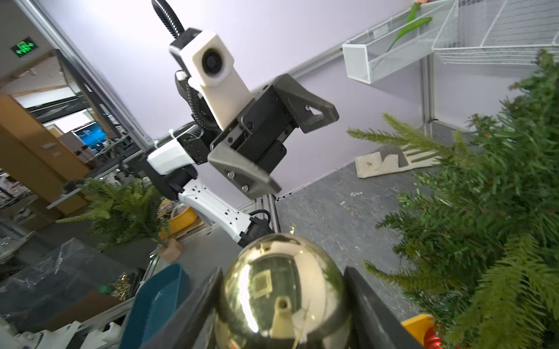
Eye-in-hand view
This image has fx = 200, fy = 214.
Query: How far are you from the shiny gold bauble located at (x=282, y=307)? Measure from the fingertips.
Result: 2.6 centimetres
